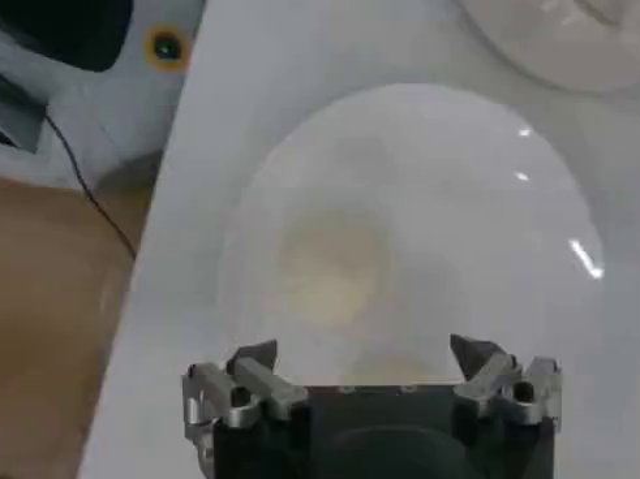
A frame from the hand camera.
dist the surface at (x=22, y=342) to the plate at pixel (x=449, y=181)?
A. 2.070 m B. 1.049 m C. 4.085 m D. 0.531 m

B

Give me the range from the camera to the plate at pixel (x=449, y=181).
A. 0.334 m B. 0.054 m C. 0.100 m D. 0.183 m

A

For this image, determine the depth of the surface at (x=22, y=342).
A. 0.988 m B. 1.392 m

A

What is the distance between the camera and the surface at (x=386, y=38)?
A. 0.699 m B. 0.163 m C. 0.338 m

C

